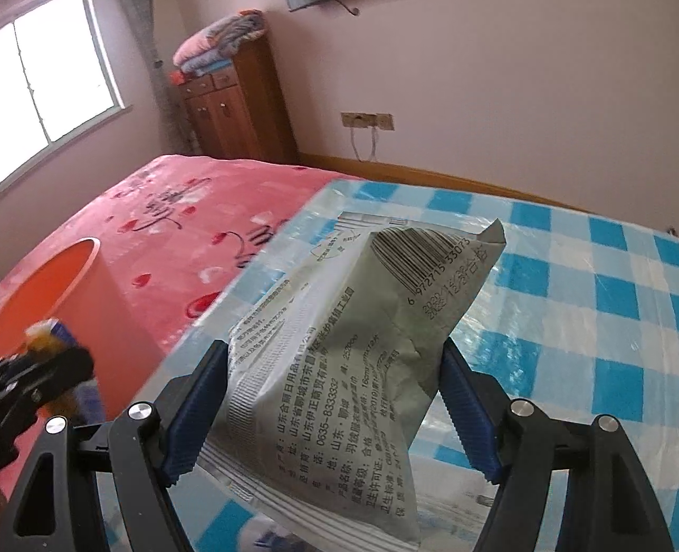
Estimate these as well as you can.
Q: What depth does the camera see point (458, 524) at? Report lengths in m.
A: approx. 0.142 m
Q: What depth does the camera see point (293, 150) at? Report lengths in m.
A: approx. 2.155 m
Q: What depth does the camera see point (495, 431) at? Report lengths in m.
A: approx. 0.067 m
